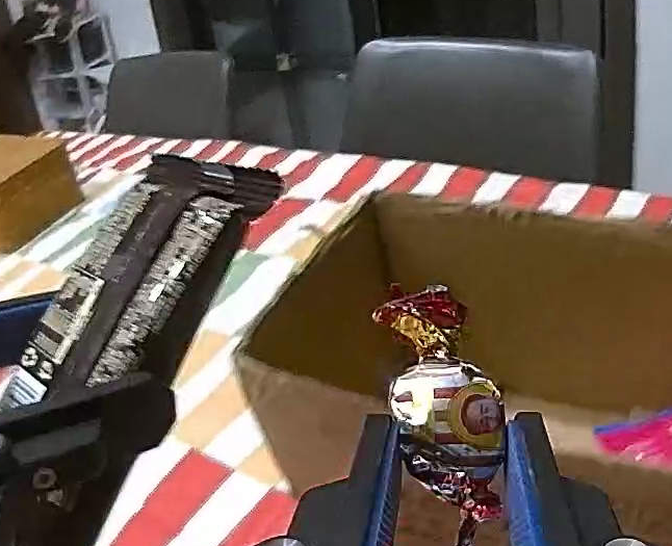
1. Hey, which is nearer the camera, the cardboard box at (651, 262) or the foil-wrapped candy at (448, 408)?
The foil-wrapped candy is closer to the camera.
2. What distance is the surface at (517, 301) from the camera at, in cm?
About 36 centimeters.
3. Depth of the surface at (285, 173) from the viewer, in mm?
The camera is 790 millimeters from the surface at (285, 173).
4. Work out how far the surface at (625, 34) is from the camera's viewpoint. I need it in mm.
Somewhere near 1187 millimeters.
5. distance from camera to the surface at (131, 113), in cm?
It's about 110 centimeters away.
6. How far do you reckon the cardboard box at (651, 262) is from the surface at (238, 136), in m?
Somewhere around 2.09 meters.
